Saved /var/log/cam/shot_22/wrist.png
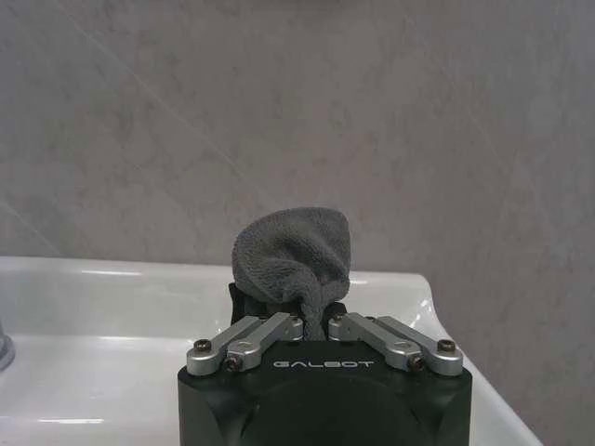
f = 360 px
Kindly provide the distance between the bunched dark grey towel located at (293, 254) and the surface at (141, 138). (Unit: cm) About 20.0 cm
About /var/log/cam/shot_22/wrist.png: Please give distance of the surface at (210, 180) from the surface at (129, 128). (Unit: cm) About 8.2 cm
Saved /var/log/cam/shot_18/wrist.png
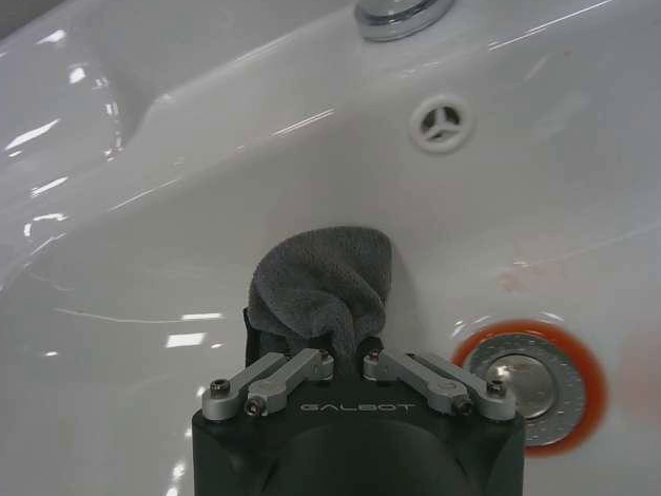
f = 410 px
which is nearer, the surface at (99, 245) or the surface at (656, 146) The surface at (656, 146)
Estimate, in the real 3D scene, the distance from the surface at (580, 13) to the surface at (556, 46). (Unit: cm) About 1.5 cm
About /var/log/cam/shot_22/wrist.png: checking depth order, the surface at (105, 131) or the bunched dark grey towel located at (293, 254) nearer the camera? The bunched dark grey towel located at (293, 254)
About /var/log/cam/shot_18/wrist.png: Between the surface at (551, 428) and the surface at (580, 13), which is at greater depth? The surface at (551, 428)
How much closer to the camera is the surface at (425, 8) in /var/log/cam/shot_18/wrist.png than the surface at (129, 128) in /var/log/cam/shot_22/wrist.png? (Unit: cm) 11.0 cm
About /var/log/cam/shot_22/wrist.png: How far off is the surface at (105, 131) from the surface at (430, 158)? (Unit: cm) About 30.4 cm
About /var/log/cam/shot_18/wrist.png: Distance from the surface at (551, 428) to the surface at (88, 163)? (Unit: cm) About 33.3 cm
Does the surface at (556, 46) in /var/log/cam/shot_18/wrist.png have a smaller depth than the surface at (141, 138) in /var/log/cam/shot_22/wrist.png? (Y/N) Y
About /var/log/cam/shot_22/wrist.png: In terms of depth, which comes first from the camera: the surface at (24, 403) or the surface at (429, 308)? The surface at (24, 403)
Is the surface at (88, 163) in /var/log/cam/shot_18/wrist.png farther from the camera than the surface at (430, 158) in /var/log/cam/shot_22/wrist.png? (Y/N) N
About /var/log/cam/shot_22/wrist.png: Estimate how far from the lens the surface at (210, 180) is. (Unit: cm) About 33.7 cm
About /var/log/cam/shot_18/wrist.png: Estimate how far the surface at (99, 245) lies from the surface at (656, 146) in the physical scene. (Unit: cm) About 31.0 cm
